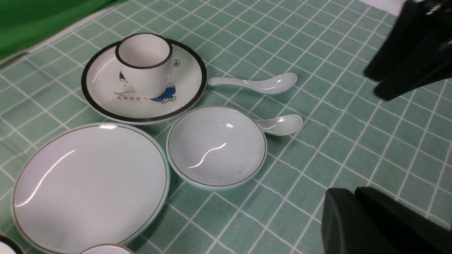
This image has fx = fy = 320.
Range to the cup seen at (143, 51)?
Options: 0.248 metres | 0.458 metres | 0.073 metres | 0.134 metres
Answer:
0.458 metres
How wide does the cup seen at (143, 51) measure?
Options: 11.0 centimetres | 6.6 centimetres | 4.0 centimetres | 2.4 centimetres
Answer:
6.6 centimetres
